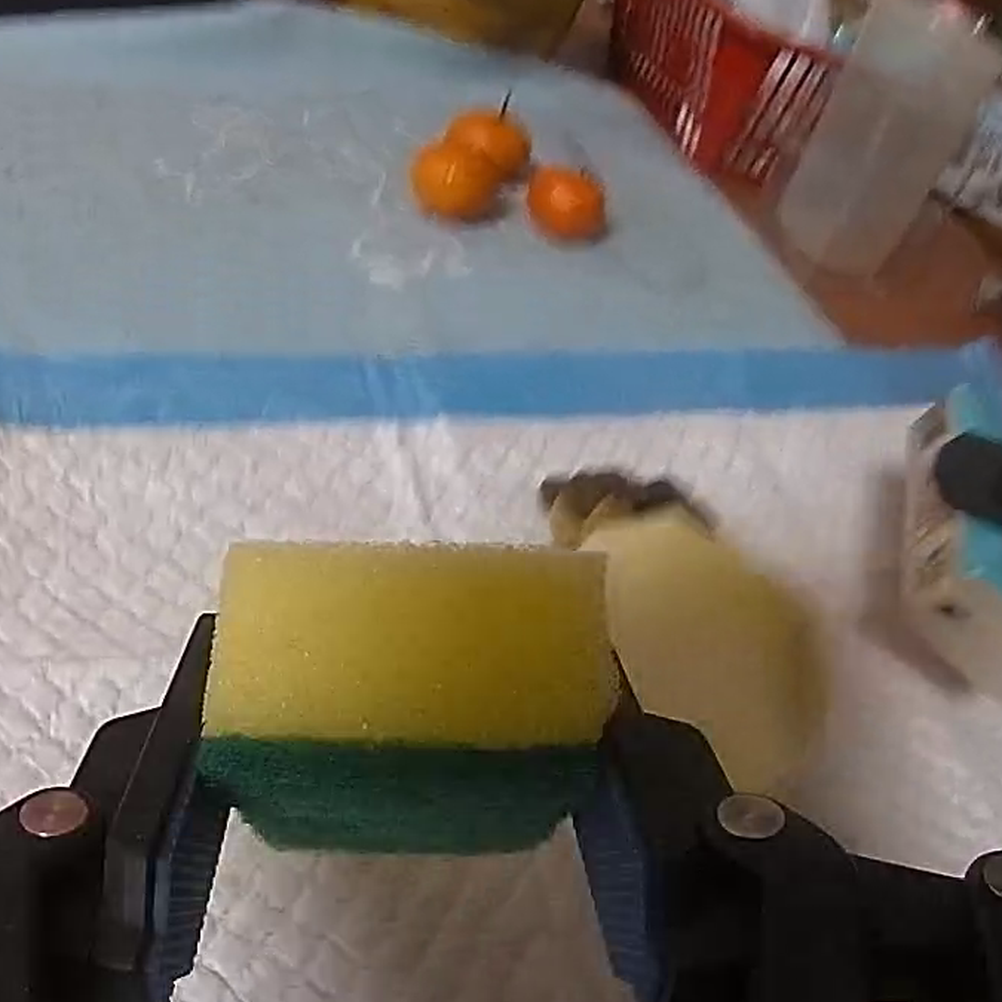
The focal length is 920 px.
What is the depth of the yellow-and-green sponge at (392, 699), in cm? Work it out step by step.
True span: about 4.1 cm
Opposite edges: (202, 696), (613, 704)
Span in pixels = sqrt((613 - 202)^2 + (704 - 696)^2) = 411 px
Distance from the camera = focal length * true span / span in pixels = 920 * 4.1 / 411 = 9.2 cm
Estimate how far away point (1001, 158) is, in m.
0.542
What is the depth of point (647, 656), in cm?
15.8
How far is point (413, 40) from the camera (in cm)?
45.1
